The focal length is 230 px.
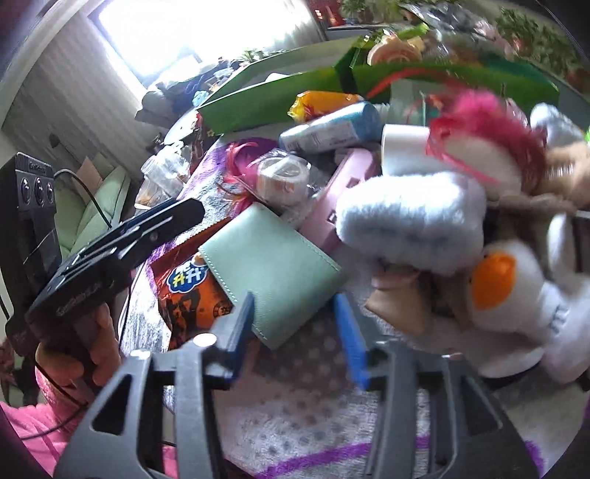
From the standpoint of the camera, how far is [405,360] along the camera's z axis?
0.063m

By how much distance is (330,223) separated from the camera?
0.164 meters

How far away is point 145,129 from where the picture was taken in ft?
6.048

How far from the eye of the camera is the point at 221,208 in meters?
0.257

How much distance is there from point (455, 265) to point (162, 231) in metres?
0.154

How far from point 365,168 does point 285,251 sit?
9.1 centimetres

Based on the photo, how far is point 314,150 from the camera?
0.721ft

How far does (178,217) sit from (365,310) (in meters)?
0.130

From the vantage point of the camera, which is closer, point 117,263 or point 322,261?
point 117,263

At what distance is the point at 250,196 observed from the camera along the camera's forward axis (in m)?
0.201

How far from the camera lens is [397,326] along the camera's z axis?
122 mm

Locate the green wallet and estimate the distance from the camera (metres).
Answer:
(271,272), 0.137 metres

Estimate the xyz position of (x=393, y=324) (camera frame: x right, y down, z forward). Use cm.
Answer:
(5.8, 5.1, 12.3)

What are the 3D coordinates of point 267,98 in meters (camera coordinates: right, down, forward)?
(-0.043, -0.204, 0.279)

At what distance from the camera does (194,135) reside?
68.4 centimetres

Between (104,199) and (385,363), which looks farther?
(104,199)

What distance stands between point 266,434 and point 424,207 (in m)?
0.176

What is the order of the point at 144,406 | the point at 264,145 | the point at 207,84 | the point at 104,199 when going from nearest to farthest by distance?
the point at 144,406
the point at 264,145
the point at 207,84
the point at 104,199
